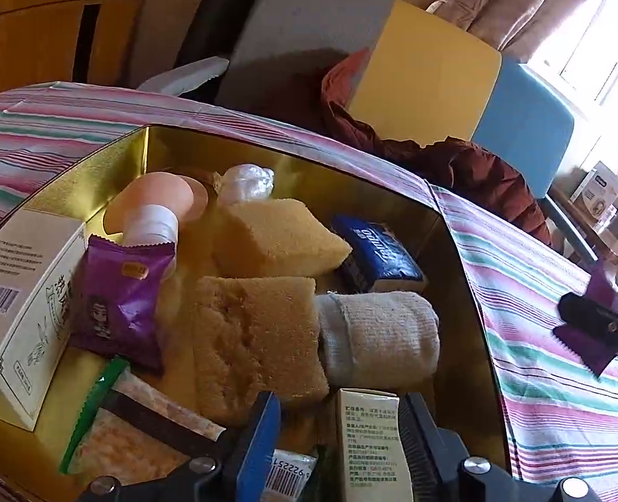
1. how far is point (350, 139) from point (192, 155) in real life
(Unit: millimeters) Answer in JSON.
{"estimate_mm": 470}
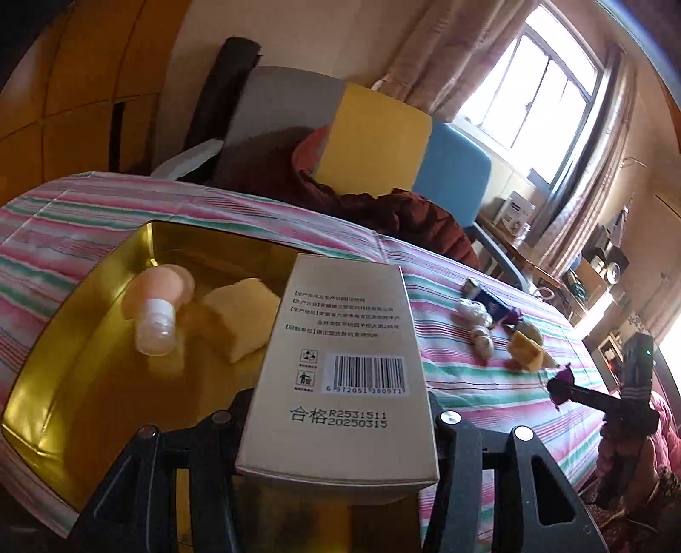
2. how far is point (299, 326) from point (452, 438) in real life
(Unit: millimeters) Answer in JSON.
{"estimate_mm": 70}
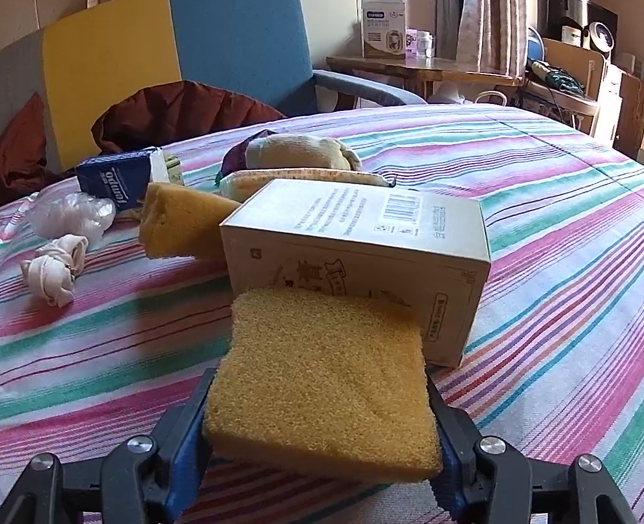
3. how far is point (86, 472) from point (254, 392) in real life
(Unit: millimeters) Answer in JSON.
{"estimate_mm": 50}
